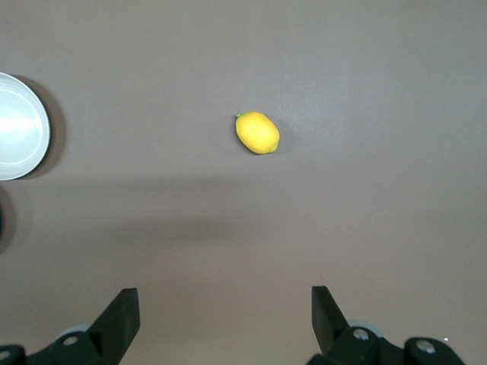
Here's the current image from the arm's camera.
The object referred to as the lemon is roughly 91 mm long.
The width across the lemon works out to 61 mm.
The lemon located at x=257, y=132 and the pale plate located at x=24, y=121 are 436 mm apart.
